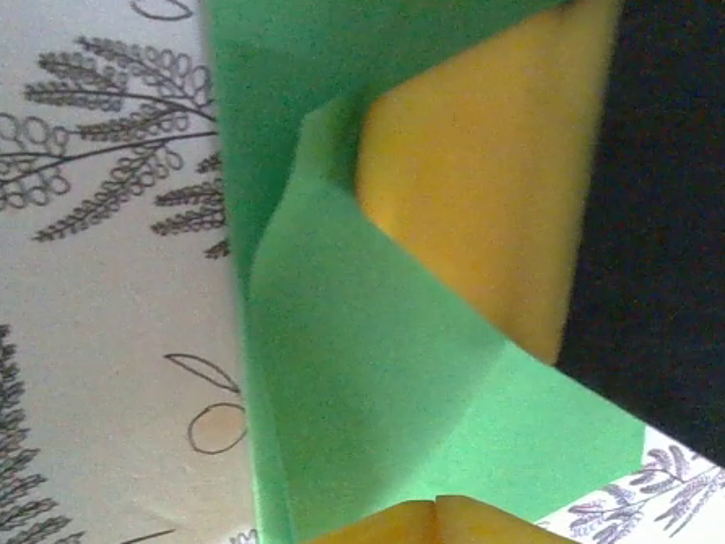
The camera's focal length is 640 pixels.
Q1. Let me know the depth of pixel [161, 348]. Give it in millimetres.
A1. about 84 mm

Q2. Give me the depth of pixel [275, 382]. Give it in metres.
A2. about 0.093 m

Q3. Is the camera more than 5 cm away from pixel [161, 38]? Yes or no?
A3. yes

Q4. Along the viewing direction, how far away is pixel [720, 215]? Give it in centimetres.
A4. about 5.2 cm

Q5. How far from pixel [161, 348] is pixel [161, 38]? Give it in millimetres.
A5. about 37 mm

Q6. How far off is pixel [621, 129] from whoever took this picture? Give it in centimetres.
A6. about 5.5 cm

